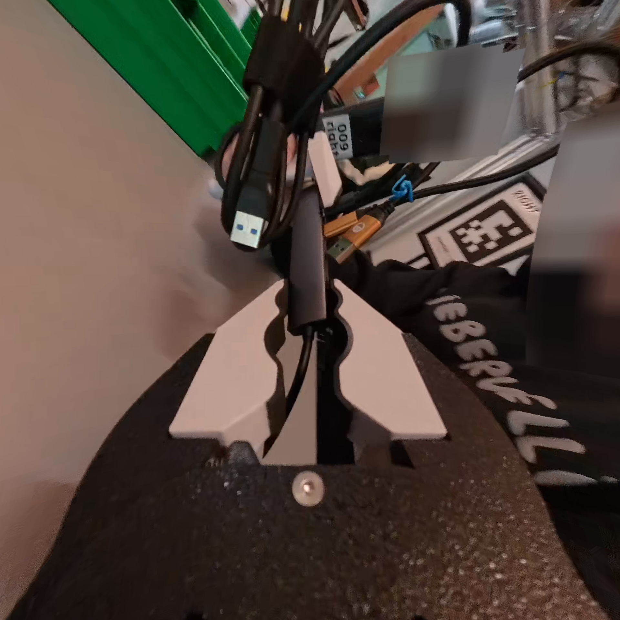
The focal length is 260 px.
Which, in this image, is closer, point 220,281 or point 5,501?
point 5,501

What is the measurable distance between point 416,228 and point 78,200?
4168 millimetres

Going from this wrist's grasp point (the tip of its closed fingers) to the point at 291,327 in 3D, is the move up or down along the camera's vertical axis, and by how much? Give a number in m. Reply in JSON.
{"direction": "down", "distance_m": 0.023}

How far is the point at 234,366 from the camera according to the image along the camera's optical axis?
3.22 inches

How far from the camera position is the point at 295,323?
4.85 inches

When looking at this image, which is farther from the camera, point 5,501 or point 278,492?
point 5,501

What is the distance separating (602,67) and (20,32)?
437.8cm

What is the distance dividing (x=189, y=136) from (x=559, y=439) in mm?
558

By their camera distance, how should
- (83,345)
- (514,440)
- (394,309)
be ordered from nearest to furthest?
(83,345)
(514,440)
(394,309)

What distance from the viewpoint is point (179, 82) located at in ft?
0.98

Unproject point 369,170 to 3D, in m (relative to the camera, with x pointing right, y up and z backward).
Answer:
(0.247, 0.582, -1.086)

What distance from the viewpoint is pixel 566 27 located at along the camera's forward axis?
7.600ft

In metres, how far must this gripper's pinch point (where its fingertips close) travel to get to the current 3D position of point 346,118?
0.20

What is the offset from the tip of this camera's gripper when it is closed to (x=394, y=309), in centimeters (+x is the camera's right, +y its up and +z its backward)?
(15.0, -1.4, -30.9)

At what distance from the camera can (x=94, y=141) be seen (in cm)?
24.2

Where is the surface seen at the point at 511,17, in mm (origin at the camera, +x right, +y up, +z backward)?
(2304, 3345, -2972)

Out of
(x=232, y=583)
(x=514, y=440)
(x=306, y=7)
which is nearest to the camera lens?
(x=232, y=583)

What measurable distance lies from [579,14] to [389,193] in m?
3.89

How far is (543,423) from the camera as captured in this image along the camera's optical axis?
11.12 inches

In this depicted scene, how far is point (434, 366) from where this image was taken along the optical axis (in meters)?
0.08

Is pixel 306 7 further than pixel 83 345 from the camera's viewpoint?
No

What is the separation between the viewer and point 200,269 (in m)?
0.28

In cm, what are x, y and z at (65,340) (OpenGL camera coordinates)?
(-15.6, -1.9, -16.6)

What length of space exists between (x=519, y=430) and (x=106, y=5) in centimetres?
61.7

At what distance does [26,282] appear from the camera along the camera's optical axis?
0.533ft

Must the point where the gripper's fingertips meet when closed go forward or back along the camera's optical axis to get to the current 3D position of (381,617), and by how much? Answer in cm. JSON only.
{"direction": "back", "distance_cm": 11.6}

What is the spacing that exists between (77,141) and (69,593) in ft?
1.04
